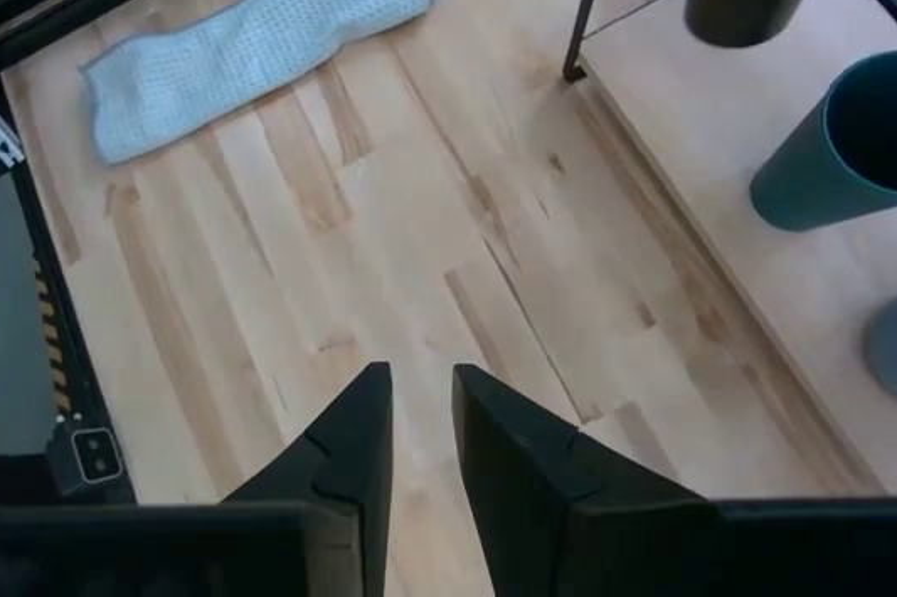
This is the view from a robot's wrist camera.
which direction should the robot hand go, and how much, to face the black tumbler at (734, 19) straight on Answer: Right: 19.1 cm, up: 9.4 cm.
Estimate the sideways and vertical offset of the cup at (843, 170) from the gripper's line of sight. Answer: Right: 23.0 cm, up: 1.7 cm.
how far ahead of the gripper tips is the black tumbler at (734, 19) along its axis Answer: About 25.2 cm.
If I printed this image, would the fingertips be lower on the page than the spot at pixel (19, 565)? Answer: No.
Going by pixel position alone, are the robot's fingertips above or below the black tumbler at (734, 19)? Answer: Below.
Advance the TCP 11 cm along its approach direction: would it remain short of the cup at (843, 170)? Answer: Yes.
